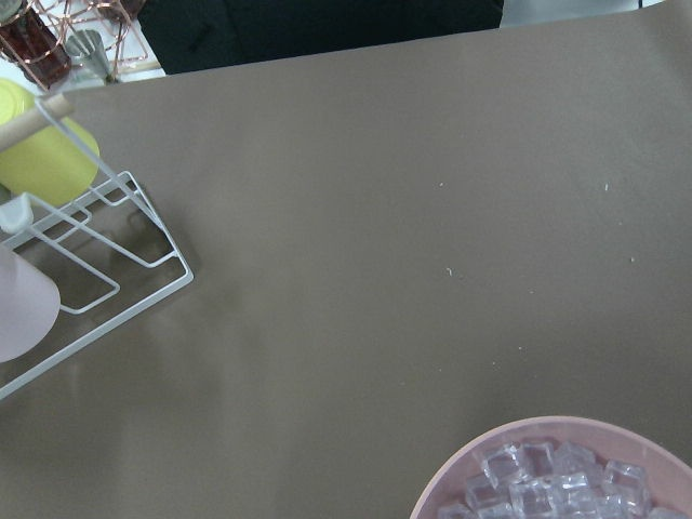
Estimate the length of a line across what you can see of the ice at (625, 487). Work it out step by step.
Actual size ≈ 2.6 cm
Edges: (604, 482), (649, 493)
Size in pixels = √((649 − 604)² + (493 − 482)²) = 46 px
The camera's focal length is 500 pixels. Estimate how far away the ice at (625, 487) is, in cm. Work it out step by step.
Distance = focal length × actual size ÷ size in pixels = 500 × 2.6 ÷ 46 = 28.3 cm
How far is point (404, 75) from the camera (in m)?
0.505
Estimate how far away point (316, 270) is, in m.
0.438
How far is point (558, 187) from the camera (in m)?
0.449
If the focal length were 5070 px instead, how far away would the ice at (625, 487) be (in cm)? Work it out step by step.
Distance = focal length × actual size ÷ size in pixels = 5070 × 2.6 ÷ 46 = 286.6 cm
